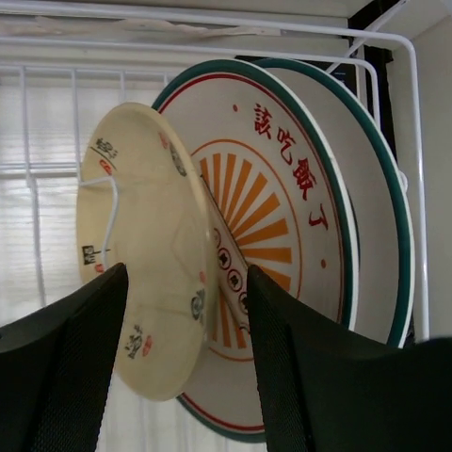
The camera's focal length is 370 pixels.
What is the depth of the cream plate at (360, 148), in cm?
13.5
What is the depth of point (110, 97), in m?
0.267
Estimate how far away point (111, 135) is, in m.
0.203
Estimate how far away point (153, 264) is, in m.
0.194
